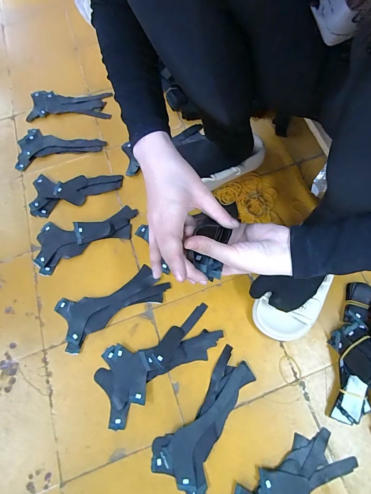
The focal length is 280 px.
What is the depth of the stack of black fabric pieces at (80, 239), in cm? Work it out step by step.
Edge pixels: (34, 259), (137, 212)
Real size: about 23.7 cm
Size in the image = sqrt((137 - 34)^2 + (259 - 212)^2) = 113 px
Distance from the camera = focal length * real size / size in the image = 280 * 23.7 / 113 = 58.7 cm
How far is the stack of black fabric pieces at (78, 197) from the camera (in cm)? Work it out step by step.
Edge pixels: (33, 184), (122, 185)
Real size: about 19.8 cm
Size in the image = sqrt((122 - 33)^2 + (185 - 184)^2) = 89 px
Distance from the camera = focal length * real size / size in the image = 280 * 19.8 / 89 = 62.3 cm
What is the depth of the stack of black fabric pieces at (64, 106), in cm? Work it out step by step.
Edge pixels: (25, 118), (111, 115)
Real size: about 22.2 cm
Size in the image = sqrt((111 - 25)^2 + (118 - 115)^2) = 86 px
Distance from the camera = focal length * real size / size in the image = 280 * 22.2 / 86 = 72.3 cm
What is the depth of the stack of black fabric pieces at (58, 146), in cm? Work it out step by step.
Edge pixels: (15, 166), (107, 143)
Real size: about 23.1 cm
Size in the image = sqrt((107 - 15)^2 + (166 - 143)^2) = 95 px
Distance from the camera = focal length * real size / size in the image = 280 * 23.1 / 95 = 68.1 cm
